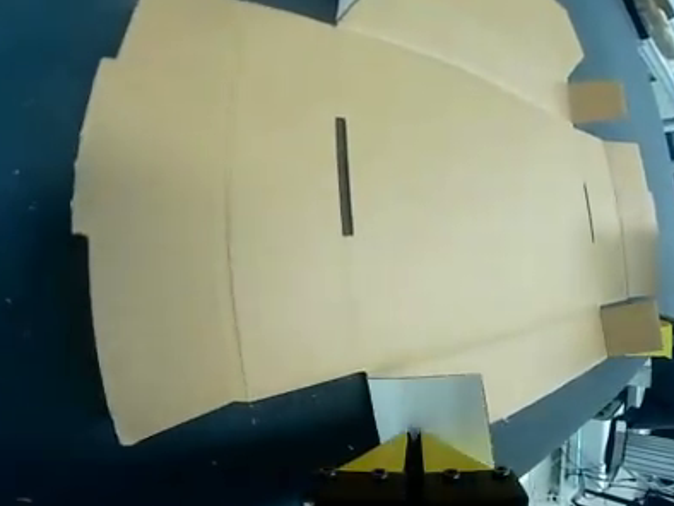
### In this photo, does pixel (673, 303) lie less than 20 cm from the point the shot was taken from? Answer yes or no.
No.

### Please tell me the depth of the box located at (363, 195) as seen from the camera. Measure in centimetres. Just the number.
13

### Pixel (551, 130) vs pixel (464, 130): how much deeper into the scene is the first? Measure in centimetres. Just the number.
4

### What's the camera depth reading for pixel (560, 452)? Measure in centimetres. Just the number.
136

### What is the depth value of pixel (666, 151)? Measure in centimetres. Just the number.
43

